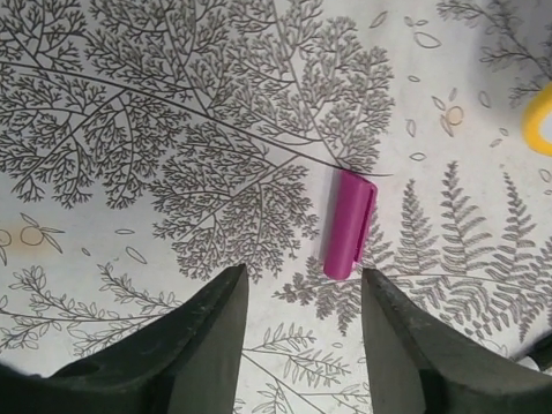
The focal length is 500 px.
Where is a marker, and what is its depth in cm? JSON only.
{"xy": [356, 190], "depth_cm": 18.5}
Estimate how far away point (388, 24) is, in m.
0.173
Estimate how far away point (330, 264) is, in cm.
19.6
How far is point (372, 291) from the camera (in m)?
0.120
